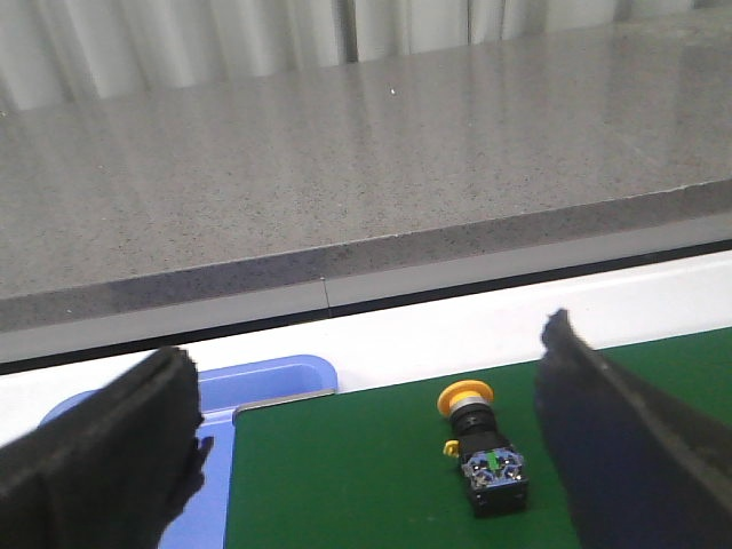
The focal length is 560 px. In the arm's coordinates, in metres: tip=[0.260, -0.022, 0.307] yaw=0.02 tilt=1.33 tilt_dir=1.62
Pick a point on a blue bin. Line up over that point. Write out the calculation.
Blue bin: at (227, 388)
Where the gripper would land: below the picture
Error right in the picture: about -0.150 m
Error up in the picture: about 0.269 m
Picture right, in the arm's axes = (cos(yaw), sin(yaw)) = (cos(0.02), sin(0.02)) = (1.000, 0.020)
Picture up, in the arm's axes = (-sin(yaw), cos(yaw)) = (-0.020, 1.000)
Move = error right * picture right + error up * picture up = -0.150 * (1.000, 0.020) + 0.269 * (-0.020, 1.000) = (-0.155, 0.266) m
Target = tip + move = (0.260, -0.022) + (-0.155, 0.266) = (0.105, 0.244) m
Distance to move = sqrt((-0.155)^2 + 0.266^2) = 0.308 m
Lined up before the move (within 0.02 m)? 0.308 >= 0.02, so no
